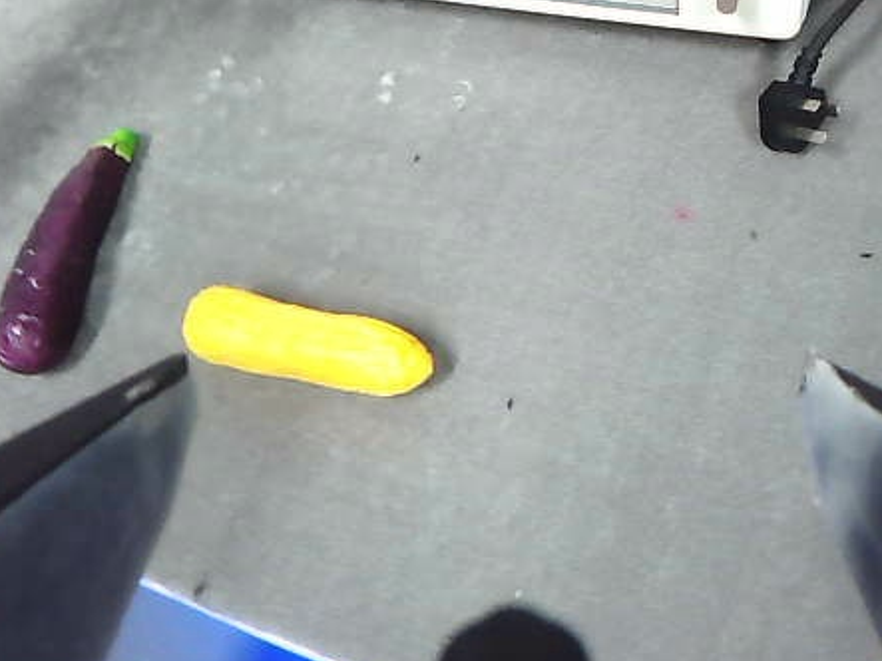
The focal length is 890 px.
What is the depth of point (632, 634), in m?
0.363
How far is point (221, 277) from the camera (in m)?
0.500
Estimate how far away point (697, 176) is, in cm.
47.2
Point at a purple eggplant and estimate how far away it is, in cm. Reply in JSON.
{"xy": [48, 285], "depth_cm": 48.1}
